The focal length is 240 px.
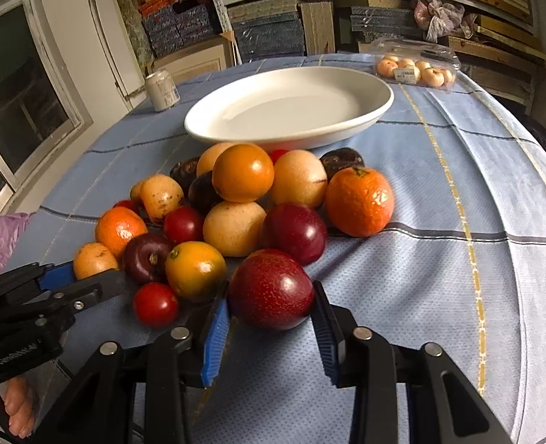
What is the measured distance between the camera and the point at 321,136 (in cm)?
18.6

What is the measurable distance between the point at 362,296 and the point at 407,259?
1.56 inches

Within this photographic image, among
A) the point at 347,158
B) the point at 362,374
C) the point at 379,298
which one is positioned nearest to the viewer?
the point at 362,374

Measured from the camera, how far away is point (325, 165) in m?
0.182

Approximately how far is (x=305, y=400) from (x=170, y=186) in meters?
0.179

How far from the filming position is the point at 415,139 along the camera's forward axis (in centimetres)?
21.6

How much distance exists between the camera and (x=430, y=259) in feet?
0.429

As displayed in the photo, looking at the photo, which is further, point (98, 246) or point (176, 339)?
point (98, 246)

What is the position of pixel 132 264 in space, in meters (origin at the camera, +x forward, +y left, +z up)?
(0.142, 0.095, -0.028)

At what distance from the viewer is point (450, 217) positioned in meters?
0.147

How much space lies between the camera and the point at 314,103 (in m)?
0.298

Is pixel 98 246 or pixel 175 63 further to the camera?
pixel 175 63

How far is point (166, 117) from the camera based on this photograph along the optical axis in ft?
1.365

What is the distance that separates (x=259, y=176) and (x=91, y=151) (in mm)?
488

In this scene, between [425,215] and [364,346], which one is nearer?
[364,346]

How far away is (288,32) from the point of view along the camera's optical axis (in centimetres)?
102.8

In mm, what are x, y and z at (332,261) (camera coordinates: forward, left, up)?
(148, -38, -24)

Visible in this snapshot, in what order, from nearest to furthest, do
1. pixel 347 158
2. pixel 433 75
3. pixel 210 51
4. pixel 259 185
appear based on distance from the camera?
1. pixel 259 185
2. pixel 347 158
3. pixel 433 75
4. pixel 210 51

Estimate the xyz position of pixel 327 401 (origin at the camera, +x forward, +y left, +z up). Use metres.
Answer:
(0.093, -0.027, -0.088)

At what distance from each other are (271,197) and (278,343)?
3.81 inches

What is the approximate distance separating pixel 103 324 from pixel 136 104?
65.12 inches

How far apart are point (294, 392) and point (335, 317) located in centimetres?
5.3

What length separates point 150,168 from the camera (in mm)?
285
